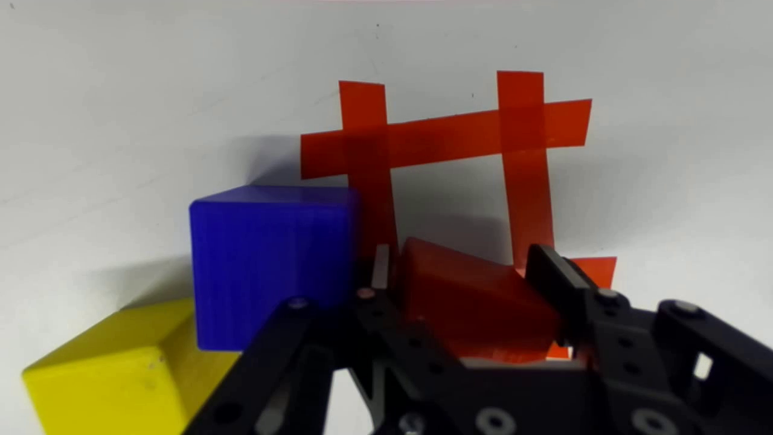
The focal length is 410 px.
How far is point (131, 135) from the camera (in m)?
0.171
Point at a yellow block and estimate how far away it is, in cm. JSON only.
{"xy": [102, 386], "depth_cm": 13.7}
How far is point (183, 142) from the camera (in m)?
0.172
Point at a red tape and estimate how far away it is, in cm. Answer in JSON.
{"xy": [446, 139], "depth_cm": 17.0}
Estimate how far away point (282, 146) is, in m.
0.171
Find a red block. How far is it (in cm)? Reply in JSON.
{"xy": [477, 313], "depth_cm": 13.4}
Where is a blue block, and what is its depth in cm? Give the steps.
Pixel: (272, 260)
Edges: (193, 270), (354, 262)
Span in the image = √((354 - 193)² + (270 - 262)²) = 161 px
Actual span ≈ 5.1 cm
Depth = focal length · actual span / span in the image = 410 · 5.1 / 161 = 13.0 cm
